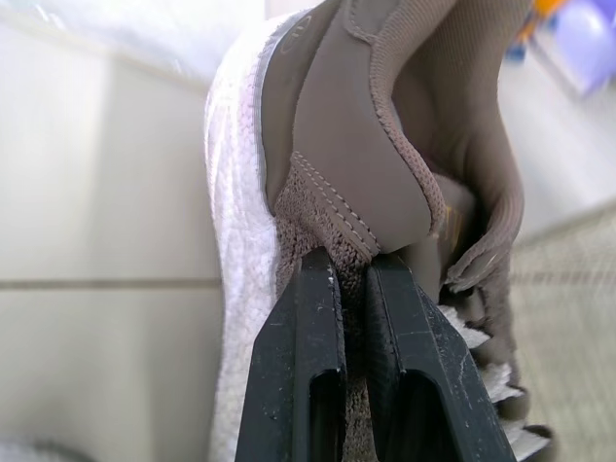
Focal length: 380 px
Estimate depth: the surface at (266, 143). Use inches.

4.7 inches.

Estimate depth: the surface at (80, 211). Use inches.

7.0 inches.

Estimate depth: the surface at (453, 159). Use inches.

5.3 inches.

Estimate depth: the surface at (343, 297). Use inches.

3.4 inches.

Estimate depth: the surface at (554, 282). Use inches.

12.0 inches.

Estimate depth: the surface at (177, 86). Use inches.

9.2 inches.

